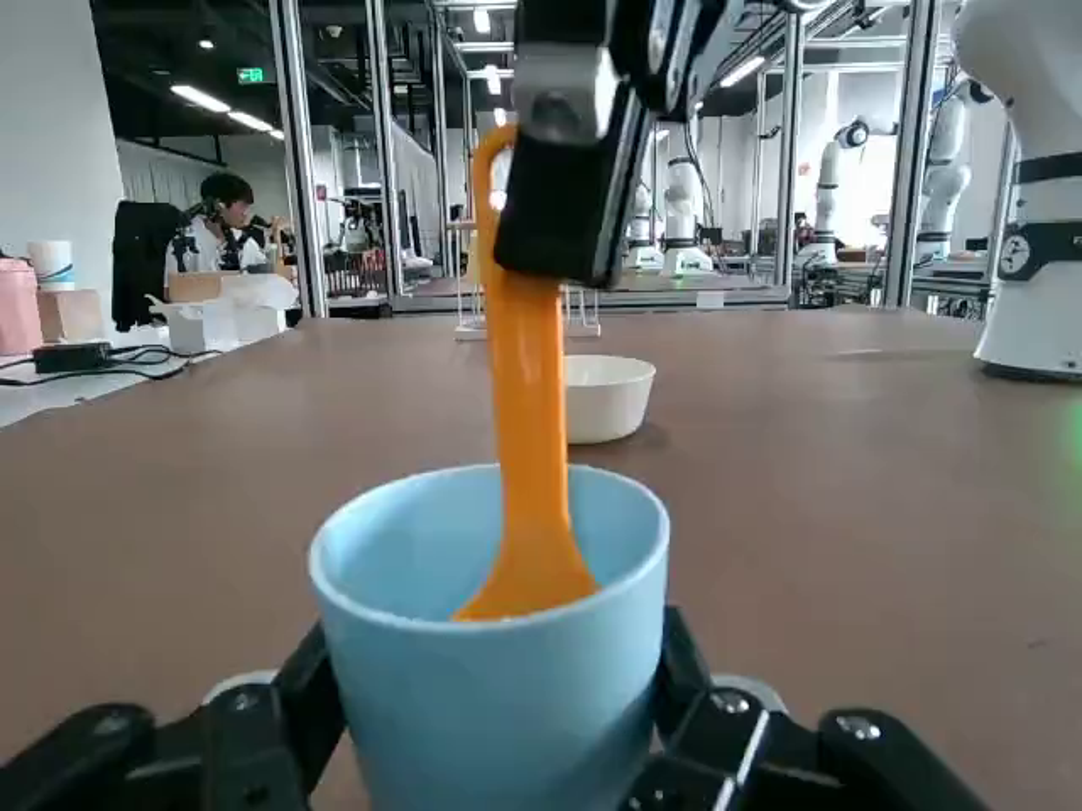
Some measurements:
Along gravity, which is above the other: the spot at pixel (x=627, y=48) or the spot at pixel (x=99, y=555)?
The spot at pixel (x=627, y=48)
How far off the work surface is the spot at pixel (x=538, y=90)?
16.2 centimetres
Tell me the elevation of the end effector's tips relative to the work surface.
5.1 centimetres
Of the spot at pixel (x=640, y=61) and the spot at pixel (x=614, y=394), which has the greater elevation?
The spot at pixel (x=640, y=61)
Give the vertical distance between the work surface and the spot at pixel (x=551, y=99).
16.1 centimetres
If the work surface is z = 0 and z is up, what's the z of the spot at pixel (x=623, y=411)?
2.2 centimetres
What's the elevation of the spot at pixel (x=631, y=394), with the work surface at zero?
3.3 centimetres
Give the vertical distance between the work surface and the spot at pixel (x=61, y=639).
0.0 centimetres
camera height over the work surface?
13.9 centimetres
